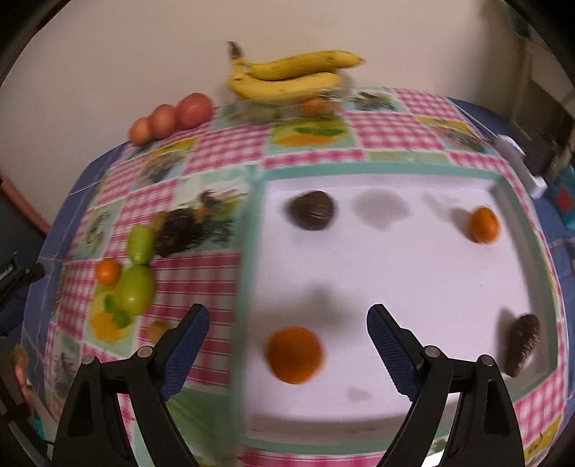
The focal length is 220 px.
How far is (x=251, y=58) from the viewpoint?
304 mm

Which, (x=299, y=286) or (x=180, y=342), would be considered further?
(x=299, y=286)

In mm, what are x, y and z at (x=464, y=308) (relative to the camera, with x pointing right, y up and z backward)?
(142, -49, -128)

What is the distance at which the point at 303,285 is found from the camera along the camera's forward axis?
16.6 cm

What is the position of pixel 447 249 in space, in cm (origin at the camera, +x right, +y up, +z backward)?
(14.0, -0.2, -15.4)

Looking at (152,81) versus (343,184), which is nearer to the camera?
(343,184)

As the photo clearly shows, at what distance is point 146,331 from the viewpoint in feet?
0.56

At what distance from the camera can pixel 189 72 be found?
1.038 ft

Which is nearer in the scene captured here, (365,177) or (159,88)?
(365,177)

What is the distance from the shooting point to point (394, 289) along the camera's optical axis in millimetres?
150

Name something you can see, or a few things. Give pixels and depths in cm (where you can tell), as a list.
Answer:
- large orange (295, 354): 11.4 cm
- long dark fruit (523, 343)
- round dark fruit (312, 210): 16.7 cm
- dark loose fruit (176, 234): 19.2 cm
- small orange (484, 225)
- white tray (377, 169): 18.5 cm

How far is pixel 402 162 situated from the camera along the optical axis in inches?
6.90

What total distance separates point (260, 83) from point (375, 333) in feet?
1.02

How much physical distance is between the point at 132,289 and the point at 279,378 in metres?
0.15

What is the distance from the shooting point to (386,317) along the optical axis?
90 millimetres

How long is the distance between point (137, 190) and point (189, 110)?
0.572ft

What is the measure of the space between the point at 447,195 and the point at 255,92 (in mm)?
266

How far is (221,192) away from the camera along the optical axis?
0.24 meters
